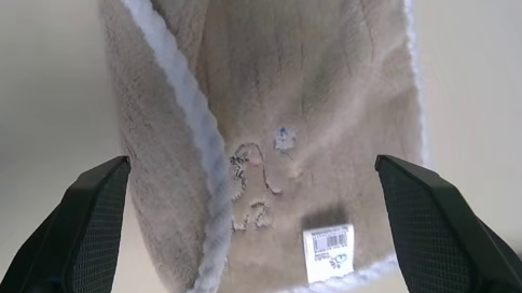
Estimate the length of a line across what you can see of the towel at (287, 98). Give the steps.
Physical size ≈ 15.7 cm
Endpoints: (118, 108), (419, 91)
Apparent size = sqrt((419 - 118)^2 + (108 - 91)^2) = 301 px
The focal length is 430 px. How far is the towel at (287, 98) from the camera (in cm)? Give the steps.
Depth = focal length * physical size / apparent size = 430 * 15.7 / 301 = 22.4 cm
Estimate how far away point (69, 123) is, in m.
0.193
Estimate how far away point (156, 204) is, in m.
0.196
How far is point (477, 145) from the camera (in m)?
0.237
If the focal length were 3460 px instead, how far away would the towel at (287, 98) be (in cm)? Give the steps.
Depth = focal length * physical size / apparent size = 3460 * 15.7 / 301 = 180.5 cm
